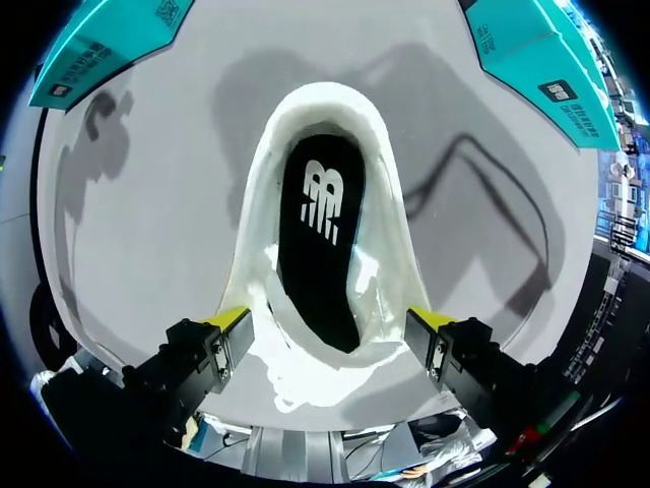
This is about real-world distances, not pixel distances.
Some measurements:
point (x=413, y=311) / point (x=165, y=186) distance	0.248 m
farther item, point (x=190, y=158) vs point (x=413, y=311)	point (x=190, y=158)
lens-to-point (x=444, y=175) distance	0.191 m
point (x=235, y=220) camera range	0.191 m
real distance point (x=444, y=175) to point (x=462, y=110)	0.085 m
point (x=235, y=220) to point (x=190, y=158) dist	0.082 m
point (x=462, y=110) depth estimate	0.175 m
